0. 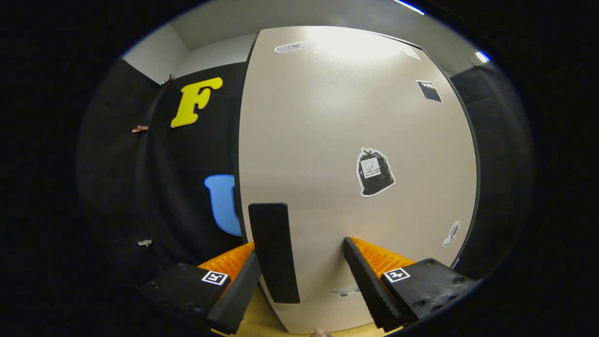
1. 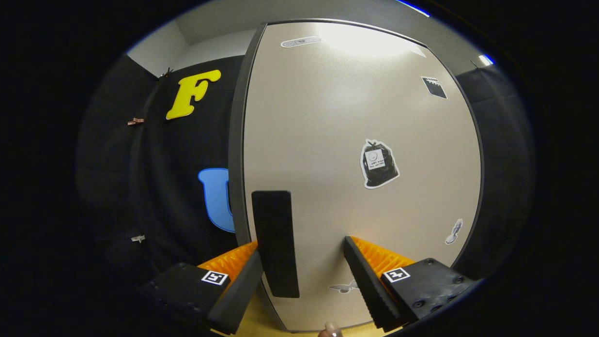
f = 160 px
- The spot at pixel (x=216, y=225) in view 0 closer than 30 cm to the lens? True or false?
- false
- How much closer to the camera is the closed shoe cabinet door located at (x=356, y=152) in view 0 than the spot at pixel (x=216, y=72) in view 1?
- 44.3 cm
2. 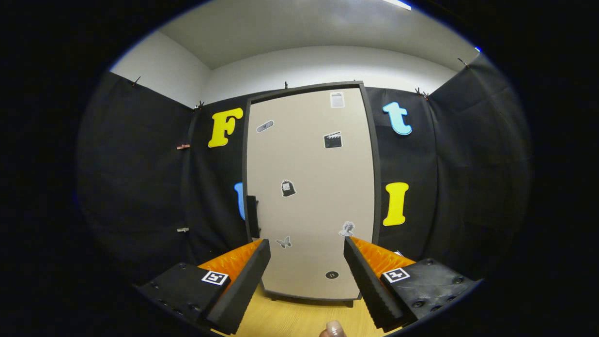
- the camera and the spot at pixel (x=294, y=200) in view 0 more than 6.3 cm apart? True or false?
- true
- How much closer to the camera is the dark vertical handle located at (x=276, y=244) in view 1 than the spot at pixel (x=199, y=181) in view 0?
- 45.4 cm
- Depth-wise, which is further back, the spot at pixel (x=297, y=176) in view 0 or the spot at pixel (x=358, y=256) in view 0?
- the spot at pixel (x=297, y=176) in view 0
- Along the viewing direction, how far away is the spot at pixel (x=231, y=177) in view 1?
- 14.7 cm
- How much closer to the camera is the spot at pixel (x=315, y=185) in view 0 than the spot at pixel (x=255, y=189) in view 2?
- 29.6 cm
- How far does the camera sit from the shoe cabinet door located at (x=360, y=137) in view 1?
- 15.0 cm
